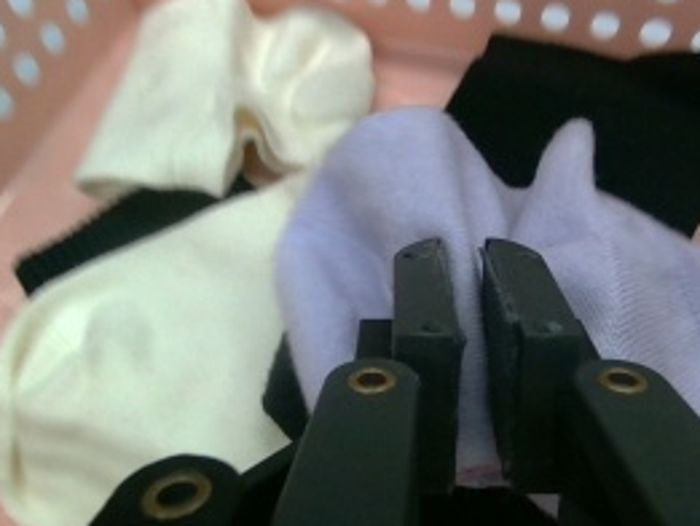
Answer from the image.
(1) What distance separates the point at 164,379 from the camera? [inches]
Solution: About 5.9 in from the camera.
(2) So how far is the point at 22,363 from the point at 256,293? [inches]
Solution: It's about 2.4 in.
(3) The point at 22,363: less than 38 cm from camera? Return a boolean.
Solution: True
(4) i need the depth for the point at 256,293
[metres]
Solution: Its depth is about 0.155 m.
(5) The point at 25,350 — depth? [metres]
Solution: The camera is 0.156 m from the point at 25,350.
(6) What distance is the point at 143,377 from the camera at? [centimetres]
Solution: 15.0 cm or so.
